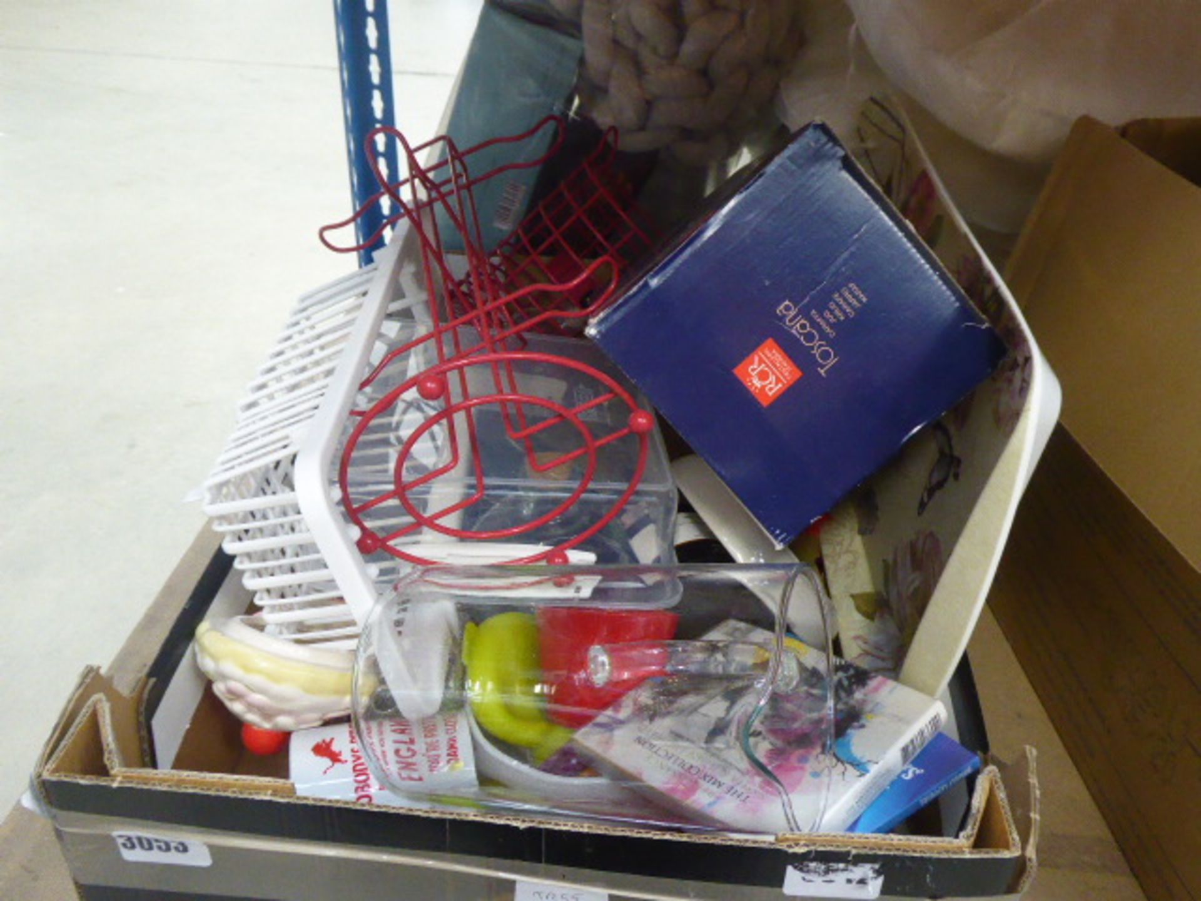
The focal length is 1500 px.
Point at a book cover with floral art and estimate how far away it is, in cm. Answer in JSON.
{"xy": [782, 739], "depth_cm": 73.2}
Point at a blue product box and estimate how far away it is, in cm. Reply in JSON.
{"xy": [800, 331], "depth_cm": 74.1}
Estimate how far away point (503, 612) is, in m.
0.777
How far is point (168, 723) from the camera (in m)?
0.775
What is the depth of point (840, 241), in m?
0.730
